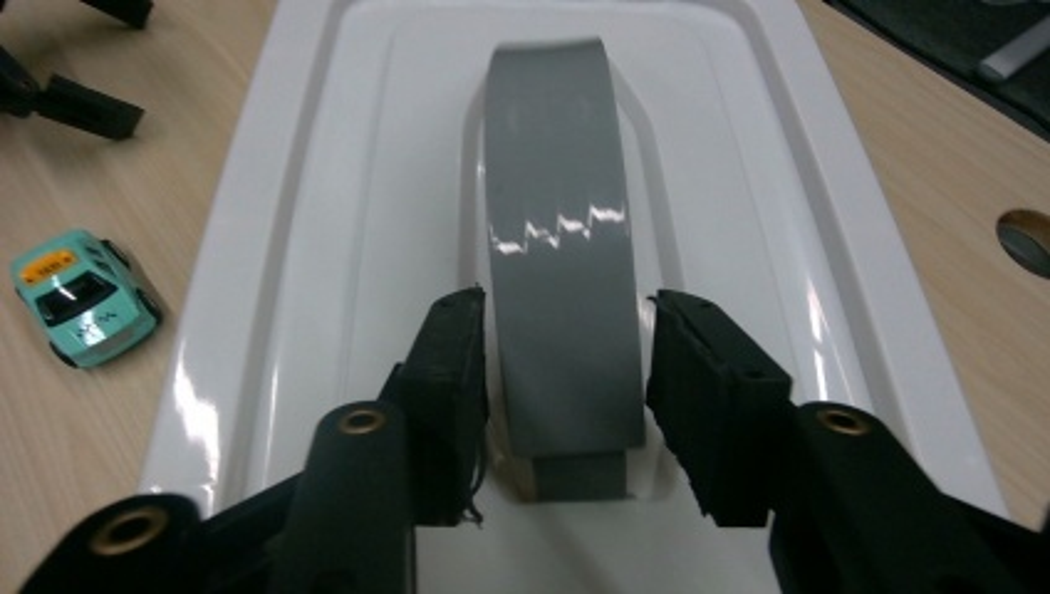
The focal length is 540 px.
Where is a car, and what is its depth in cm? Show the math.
Pixel: (97, 315)
Edges: (52, 242), (121, 353)
Apparent size = sqrt((121 - 52)**2 + (353 - 242)**2) = 131 px
True size ~ 5.5 cm
Depth = focal length * true size / apparent size = 540 * 5.5 / 131 = 22.7 cm
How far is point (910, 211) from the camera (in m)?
0.31
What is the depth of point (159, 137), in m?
0.30
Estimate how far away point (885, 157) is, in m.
0.33
